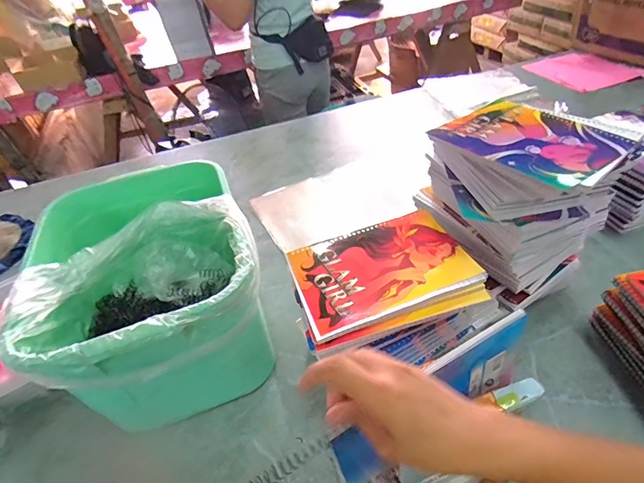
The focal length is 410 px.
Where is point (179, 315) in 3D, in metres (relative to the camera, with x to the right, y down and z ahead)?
(-0.131, 0.072, 0.403)

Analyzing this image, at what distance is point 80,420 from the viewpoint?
21.92 inches

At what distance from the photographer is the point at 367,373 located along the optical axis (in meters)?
0.26

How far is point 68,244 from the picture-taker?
637 mm

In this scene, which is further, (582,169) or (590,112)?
(590,112)

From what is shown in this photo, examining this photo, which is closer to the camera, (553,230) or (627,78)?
(553,230)

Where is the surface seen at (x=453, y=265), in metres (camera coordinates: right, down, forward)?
(0.154, 0.029, 0.456)

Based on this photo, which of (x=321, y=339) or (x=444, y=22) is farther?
(x=444, y=22)

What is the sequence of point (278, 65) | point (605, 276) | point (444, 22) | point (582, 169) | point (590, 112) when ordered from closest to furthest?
1. point (582, 169)
2. point (605, 276)
3. point (590, 112)
4. point (278, 65)
5. point (444, 22)

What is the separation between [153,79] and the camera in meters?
2.04

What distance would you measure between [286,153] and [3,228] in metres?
0.64

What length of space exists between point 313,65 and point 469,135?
1.52 metres

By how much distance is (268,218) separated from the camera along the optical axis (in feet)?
2.83

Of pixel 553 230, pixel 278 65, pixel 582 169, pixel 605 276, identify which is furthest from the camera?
pixel 278 65

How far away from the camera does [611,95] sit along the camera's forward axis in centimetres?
114.0

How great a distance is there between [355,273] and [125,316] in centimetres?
34.0

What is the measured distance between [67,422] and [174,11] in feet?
6.02

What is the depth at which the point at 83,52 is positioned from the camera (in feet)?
6.62

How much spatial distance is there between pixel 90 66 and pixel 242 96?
3.014 feet

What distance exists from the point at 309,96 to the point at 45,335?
1602 mm

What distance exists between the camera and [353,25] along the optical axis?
2.19m

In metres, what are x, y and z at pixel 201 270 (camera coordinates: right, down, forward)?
(-0.167, 0.044, 0.610)

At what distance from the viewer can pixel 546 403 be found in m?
0.44
